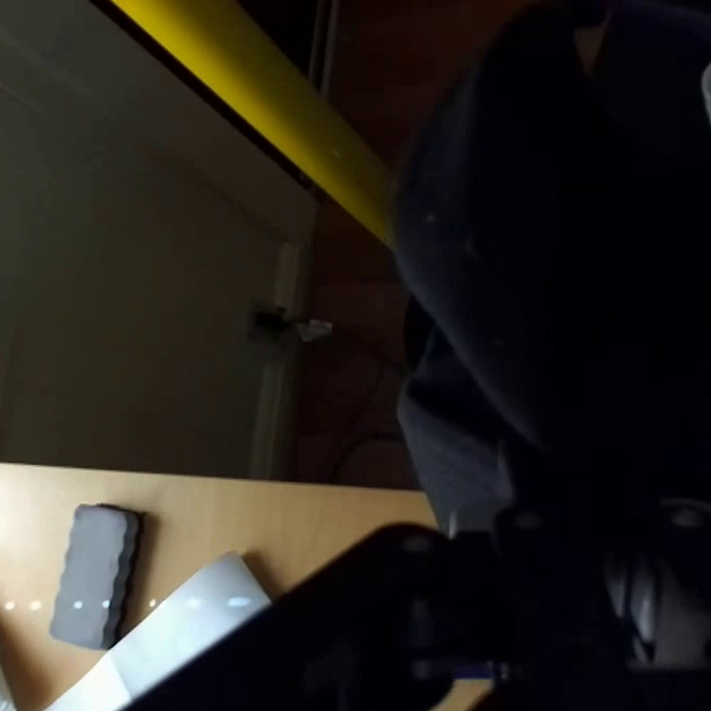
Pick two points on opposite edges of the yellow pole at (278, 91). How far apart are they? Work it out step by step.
Real span: about 6.1 cm
Edges: (250, 123), (297, 70)
Span in pixels = sqrt((297 - 250)^2 + (123 - 70)^2) = 71 px
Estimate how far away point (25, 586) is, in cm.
65.1
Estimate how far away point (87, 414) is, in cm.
102.6
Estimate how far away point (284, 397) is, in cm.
141.2
